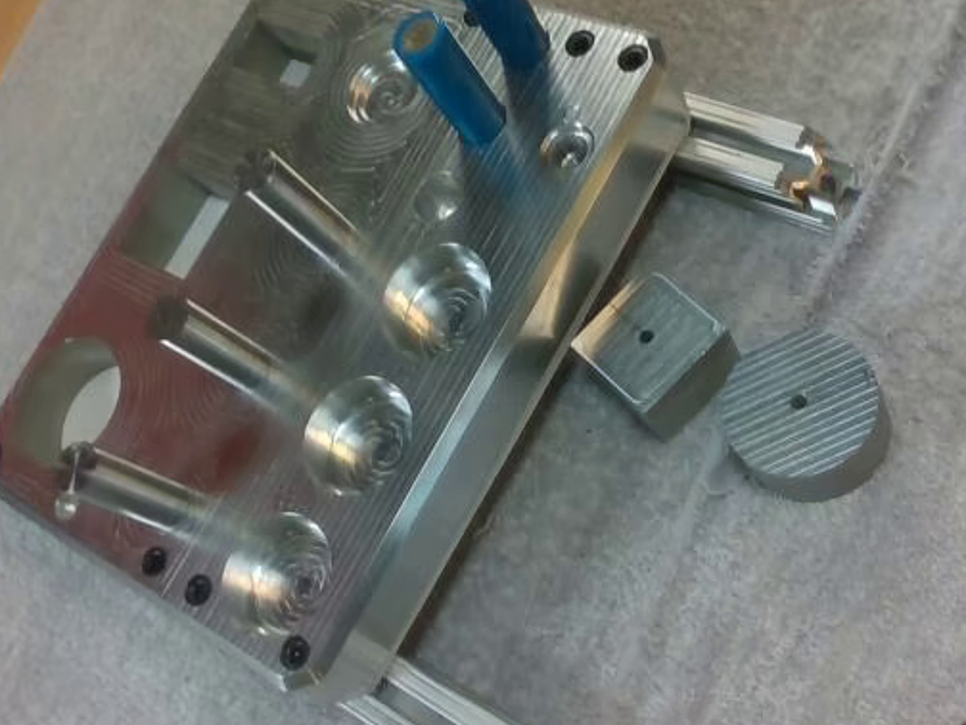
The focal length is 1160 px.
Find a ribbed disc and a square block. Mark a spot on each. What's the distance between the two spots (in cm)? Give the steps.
Ribbed disc: pixel (804, 411), depth ~ 36.3 cm
Square block: pixel (652, 350), depth ~ 38.8 cm
Difference across the image ~ 5.0 cm
Depth difference = 38.8 - 36.3 = 2.5 cm
Straight-line distance = sqrt(difference across the image**2 + depth difference**2) = sqrt(5.0**2 + 2.5**2) = 5.6 cm
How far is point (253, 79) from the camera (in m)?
0.454
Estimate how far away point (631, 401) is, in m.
0.388
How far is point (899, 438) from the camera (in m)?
0.378
